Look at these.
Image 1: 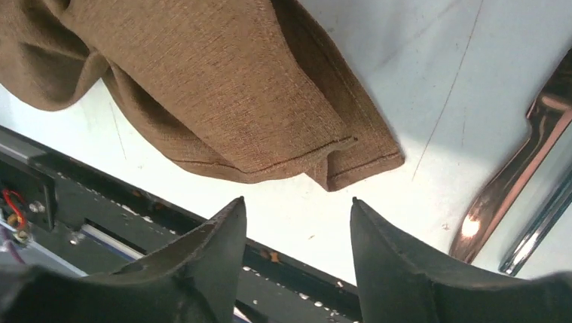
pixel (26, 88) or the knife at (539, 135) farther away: pixel (26, 88)
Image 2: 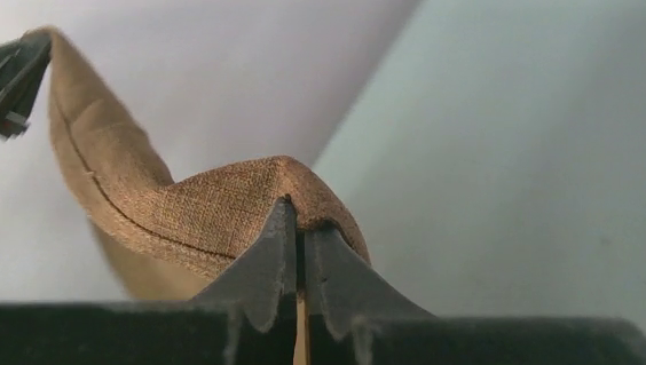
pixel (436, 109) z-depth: 30.0 inches
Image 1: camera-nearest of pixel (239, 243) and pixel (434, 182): pixel (239, 243)
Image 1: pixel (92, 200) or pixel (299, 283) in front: pixel (299, 283)
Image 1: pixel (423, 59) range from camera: 6.9 inches
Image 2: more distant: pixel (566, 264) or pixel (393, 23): pixel (393, 23)
